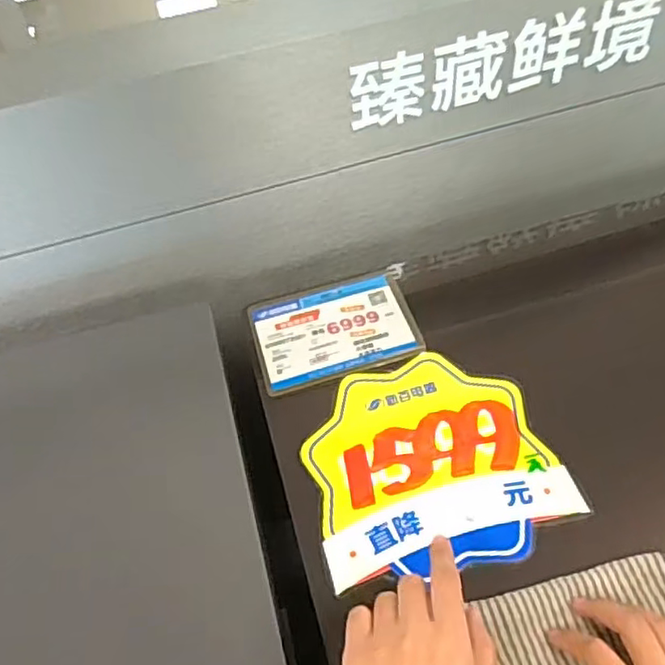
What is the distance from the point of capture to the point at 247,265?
0.786m

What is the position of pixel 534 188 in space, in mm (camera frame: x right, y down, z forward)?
(262, -187, 829)

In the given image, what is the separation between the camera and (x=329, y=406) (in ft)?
1.890

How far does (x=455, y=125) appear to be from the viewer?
717 mm

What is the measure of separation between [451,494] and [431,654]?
16.9cm

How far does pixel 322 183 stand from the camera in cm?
71.5

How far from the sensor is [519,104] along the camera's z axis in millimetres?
722

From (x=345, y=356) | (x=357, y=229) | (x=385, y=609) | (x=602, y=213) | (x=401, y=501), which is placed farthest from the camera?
(x=602, y=213)

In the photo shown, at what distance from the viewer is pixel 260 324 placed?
64.1 centimetres

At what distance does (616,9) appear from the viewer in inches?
26.27

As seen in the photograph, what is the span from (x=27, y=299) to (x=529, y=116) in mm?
616

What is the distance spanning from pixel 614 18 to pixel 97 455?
84.4cm

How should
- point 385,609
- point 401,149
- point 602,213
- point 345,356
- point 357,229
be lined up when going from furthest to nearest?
1. point 602,213
2. point 357,229
3. point 401,149
4. point 345,356
5. point 385,609

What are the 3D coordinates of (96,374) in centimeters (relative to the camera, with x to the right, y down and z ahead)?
(-31.0, 5.5, 84.2)

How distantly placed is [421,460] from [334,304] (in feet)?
0.629

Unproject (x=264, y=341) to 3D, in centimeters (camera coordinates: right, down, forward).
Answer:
(-6.6, 0.9, 62.9)

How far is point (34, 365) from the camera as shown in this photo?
0.792 m

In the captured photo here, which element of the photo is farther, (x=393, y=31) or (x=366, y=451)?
(x=393, y=31)

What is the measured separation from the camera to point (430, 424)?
21.95 inches

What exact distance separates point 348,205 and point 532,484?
393 mm

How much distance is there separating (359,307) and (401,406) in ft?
0.401

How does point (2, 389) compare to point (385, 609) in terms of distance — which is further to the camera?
point (2, 389)

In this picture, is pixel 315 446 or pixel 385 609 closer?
pixel 385 609
